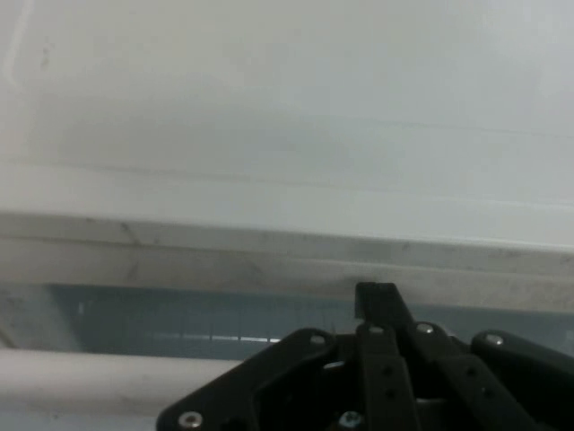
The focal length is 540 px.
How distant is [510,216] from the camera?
0.626 feet

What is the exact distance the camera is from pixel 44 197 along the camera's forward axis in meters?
0.175

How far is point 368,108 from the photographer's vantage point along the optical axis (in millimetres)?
212

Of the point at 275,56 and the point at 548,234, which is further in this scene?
the point at 275,56

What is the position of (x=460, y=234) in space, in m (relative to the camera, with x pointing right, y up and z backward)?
(0.058, -0.007, -0.184)

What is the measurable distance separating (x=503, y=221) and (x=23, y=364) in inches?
6.46

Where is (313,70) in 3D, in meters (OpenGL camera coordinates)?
(0.010, 0.058, -0.219)

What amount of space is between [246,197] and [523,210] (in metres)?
0.098

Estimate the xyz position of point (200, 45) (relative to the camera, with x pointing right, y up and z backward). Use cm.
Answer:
(-3.5, 6.8, -21.9)

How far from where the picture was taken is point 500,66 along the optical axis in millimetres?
232

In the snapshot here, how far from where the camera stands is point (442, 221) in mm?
186

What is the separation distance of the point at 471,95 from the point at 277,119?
0.081 m

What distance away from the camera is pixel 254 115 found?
204 mm

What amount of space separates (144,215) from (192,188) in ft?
0.061

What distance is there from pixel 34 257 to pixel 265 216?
0.083 metres

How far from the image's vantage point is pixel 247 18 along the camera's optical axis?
0.750ft

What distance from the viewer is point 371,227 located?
0.597 ft

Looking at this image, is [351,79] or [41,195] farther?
[351,79]

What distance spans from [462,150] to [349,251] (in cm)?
6.2

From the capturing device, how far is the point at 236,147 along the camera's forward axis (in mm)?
195
